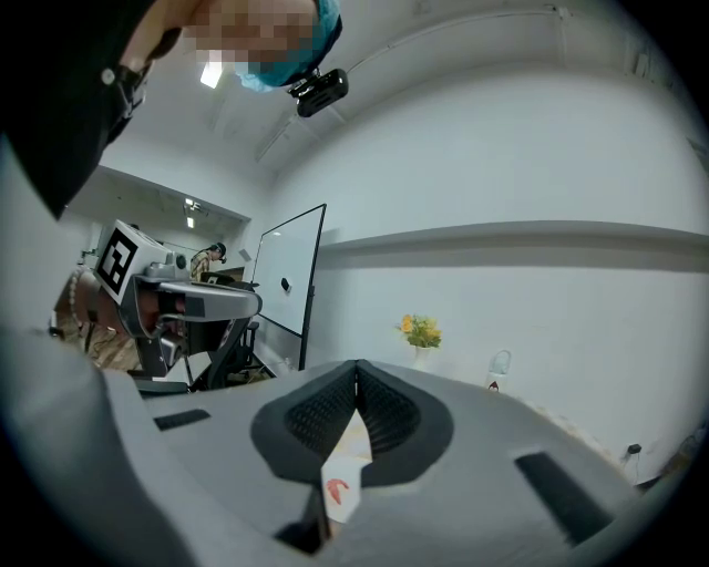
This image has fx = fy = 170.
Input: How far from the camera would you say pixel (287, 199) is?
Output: Its depth is about 216.6 cm.
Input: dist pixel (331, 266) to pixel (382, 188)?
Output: It's about 75.5 cm.
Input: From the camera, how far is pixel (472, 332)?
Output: Depth: 67.9 cm.
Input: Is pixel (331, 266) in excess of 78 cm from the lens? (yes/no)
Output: yes
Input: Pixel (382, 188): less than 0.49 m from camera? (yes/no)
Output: no
